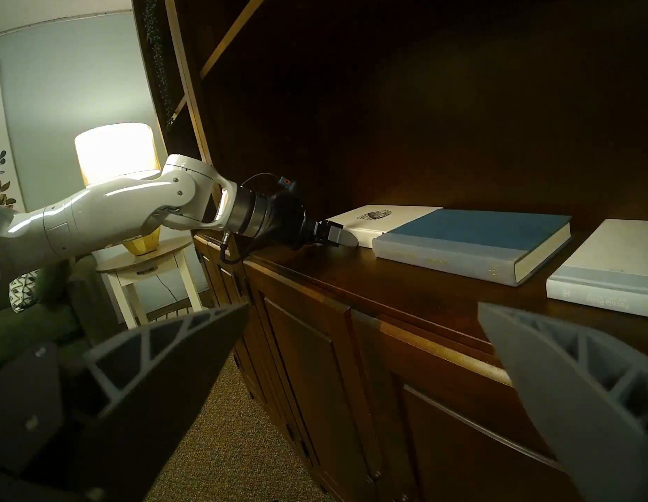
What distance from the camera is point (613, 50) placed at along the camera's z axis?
299mm

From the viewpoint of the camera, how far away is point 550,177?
0.428 metres

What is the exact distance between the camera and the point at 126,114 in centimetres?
248.1

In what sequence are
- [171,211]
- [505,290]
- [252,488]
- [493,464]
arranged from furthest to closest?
[252,488]
[171,211]
[505,290]
[493,464]

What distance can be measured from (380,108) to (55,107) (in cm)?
272.1

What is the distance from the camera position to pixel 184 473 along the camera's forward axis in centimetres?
118.6

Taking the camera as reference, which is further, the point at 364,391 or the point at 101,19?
the point at 101,19

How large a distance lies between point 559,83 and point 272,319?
64.5cm

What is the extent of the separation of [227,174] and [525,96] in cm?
60.5

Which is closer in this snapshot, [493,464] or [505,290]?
[493,464]

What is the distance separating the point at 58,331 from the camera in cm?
171.7

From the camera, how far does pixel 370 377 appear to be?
434 millimetres

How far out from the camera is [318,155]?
34.33 inches

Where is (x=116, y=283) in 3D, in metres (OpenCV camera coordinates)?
(-1.194, 0.197, 1.953)

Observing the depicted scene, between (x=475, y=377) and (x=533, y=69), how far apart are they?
1.320 feet

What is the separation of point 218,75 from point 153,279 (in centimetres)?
242.2

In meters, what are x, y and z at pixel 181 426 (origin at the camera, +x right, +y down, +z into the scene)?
(-0.035, 0.043, 0.082)

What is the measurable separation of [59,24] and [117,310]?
2.205 metres

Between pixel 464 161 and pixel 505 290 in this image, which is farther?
pixel 464 161

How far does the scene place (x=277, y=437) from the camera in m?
1.253

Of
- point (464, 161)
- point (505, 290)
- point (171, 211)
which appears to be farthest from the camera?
point (464, 161)

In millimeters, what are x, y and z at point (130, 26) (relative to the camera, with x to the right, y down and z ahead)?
(-1563, -1726, 2365)

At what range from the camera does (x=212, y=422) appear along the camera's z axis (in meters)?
1.426
